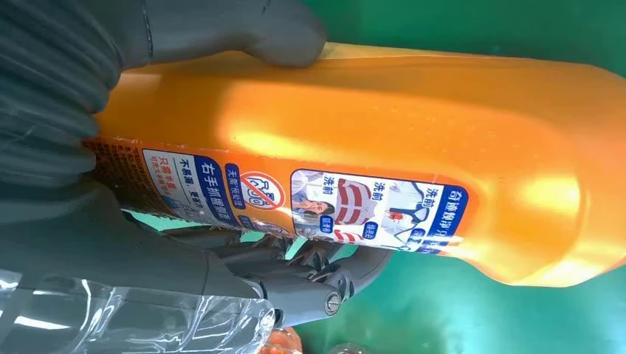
1. Along the viewing direction, how far away is the spot at pixel (x=289, y=127)? Reply in plain English.
Estimated at 3.8 inches.
2. Camera distance of the spot at pixel (x=235, y=99)? Reply in plain English.
3.9 inches from the camera.
3. For this image, determine the depth of the spot at pixel (x=238, y=135). Reply in plain English.
Approximately 3.9 inches.
4. Please compute the straight-line distance between the spot at pixel (x=289, y=113) and the spot at pixel (x=235, y=99). Reply in plain English.
I get 0.7 inches.
5. So how far away from us is the spot at pixel (x=293, y=114) in this picture? Reply in plain English.
It's roughly 3.8 inches from the lens.
6. Find the distance between the spot at pixel (x=201, y=115) and the camera. Reply in plain English.
4.0 inches from the camera.
7. What's the depth of the spot at pixel (x=289, y=113) in this frame? Reply in plain English.
Approximately 3.8 inches.
